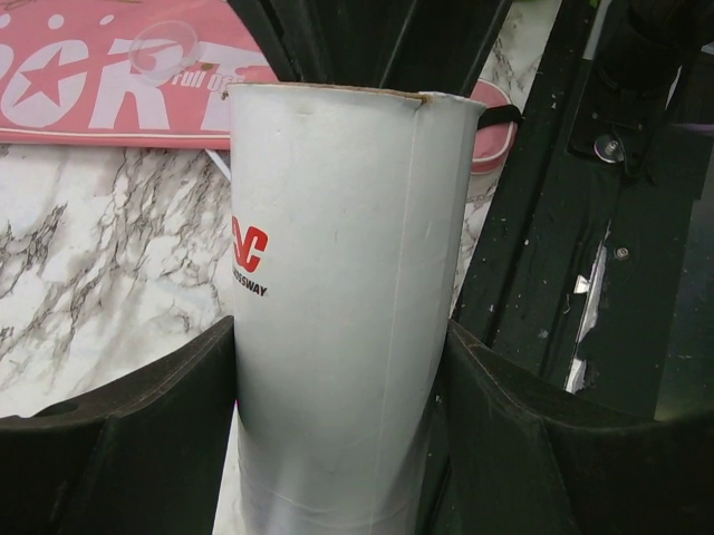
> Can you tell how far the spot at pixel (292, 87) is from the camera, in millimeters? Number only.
86
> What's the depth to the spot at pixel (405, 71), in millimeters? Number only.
111
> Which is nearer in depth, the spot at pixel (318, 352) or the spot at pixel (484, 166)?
spot at pixel (318, 352)
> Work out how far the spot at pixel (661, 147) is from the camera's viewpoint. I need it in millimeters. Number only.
381
